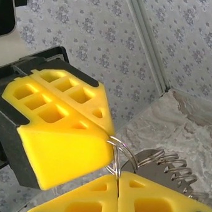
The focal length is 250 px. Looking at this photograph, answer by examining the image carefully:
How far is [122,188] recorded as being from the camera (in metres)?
0.079

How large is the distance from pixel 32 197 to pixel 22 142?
819 millimetres

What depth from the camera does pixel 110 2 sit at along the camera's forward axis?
75.7 centimetres

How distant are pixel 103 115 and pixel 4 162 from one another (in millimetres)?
91

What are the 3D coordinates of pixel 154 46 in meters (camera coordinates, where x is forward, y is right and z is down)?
(0.869, 0.175, -0.215)

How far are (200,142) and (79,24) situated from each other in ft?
1.626

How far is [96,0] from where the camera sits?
732 millimetres

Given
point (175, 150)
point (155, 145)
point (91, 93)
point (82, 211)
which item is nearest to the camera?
point (82, 211)

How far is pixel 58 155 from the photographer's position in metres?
0.107

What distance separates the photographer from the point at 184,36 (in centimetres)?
72.1

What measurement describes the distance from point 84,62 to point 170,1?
31.8cm

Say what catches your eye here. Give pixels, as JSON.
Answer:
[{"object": "keys", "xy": [167, 170]}]

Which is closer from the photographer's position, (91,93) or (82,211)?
(82,211)

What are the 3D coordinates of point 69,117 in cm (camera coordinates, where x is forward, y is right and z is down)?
(11.0, -1.6, 0.5)

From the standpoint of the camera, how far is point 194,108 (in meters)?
0.803

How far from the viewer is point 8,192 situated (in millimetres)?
800

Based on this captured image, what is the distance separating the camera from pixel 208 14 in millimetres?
596

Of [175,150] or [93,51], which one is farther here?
[93,51]
